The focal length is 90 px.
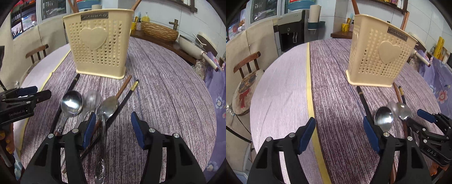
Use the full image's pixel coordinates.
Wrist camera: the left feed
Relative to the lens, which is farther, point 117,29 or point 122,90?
point 122,90

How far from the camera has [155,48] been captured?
38.2 cm

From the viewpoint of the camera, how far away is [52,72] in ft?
0.741

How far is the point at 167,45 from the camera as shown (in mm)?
506

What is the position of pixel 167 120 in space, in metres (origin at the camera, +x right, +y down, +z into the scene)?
(0.105, 0.055, 0.136)

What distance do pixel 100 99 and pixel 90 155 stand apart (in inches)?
4.05

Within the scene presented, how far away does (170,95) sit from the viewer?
0.178 meters

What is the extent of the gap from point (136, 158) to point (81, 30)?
0.238 metres

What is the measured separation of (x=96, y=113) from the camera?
0.475 ft

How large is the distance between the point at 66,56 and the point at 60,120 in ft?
0.890

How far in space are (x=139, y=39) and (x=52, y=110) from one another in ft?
1.943

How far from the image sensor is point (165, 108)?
154mm

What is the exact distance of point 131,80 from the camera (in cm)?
20.7

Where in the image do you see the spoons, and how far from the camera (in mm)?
[73, 103], 137 mm

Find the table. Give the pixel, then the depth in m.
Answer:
[169, 85], 0.202 m

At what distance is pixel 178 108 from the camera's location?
15.2 centimetres

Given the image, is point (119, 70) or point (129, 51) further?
point (129, 51)

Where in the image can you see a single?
[135, 5]

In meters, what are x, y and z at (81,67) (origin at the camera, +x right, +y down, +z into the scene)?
(-0.080, -0.061, 0.207)

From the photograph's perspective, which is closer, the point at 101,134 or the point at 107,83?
the point at 101,134
